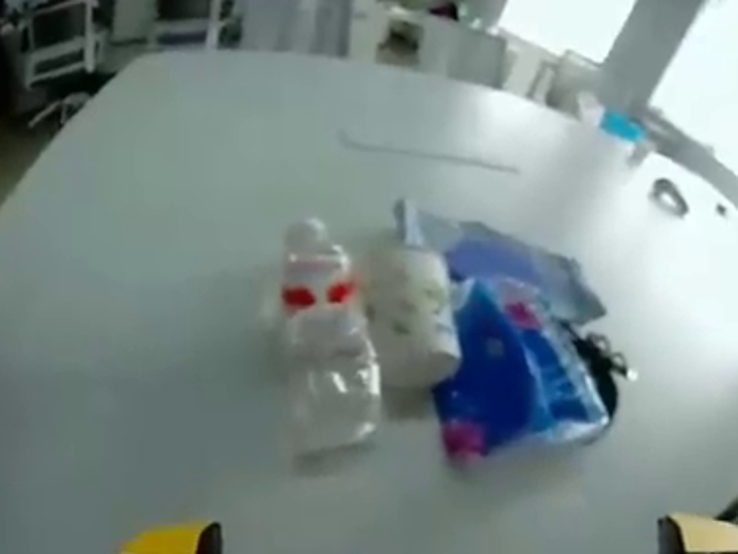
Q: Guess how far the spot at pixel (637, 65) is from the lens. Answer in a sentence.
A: The depth is 2277 mm.
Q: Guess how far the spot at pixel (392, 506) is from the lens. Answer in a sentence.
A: The depth is 210 mm.
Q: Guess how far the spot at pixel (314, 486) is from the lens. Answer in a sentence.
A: The depth is 210 mm.
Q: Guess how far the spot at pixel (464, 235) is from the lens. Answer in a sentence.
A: The depth is 415 mm.
